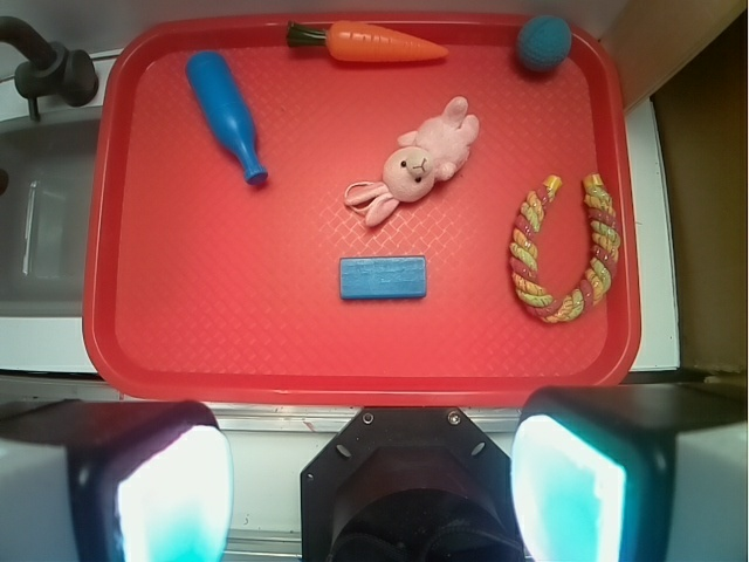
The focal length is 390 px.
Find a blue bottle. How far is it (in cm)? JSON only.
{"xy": [226, 116], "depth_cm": 29.3}
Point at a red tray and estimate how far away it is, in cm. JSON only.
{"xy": [233, 350], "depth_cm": 29.7}
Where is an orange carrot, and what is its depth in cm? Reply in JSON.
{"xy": [376, 43], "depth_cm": 30.1}
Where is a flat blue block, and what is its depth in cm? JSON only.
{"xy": [383, 278], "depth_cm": 29.0}
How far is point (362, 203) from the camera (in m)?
0.30
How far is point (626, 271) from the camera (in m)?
0.28
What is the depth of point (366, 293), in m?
0.29
